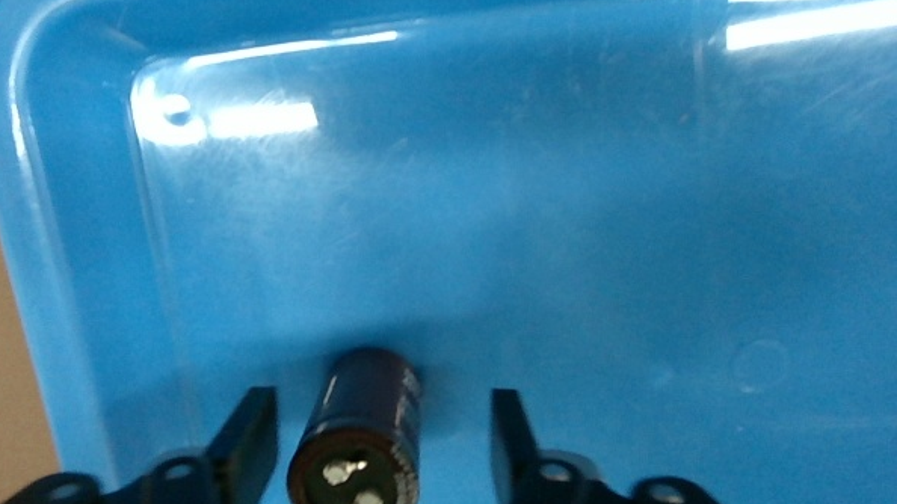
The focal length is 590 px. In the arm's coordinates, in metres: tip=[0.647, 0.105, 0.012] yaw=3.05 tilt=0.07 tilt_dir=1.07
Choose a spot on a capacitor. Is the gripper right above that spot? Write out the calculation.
Capacitor: pixel (360, 444)
Where the gripper would land: (381, 437)
Error right in the picture: about -0.002 m
Error up in the picture: about 0.016 m
Picture right, in the arm's axes = (cos(yaw), sin(yaw)) = (cos(3.05), sin(3.05)) = (-0.996, 0.091)
Picture up, in the arm's axes = (-sin(yaw), cos(yaw)) = (-0.091, -0.996)
Move = error right * picture right + error up * picture up = -0.002 * (-0.996, 0.091) + 0.016 * (-0.091, -0.996) = (0.001, -0.016) m
New position = tip + move = (0.647, 0.105) + (0.001, -0.016) = (0.648, 0.089) m
Distance to move = sqrt(0.001^2 + (-0.016)^2) = 0.016 m
Lined up (within 0.02 m)? 0.016 < 0.02, so yes
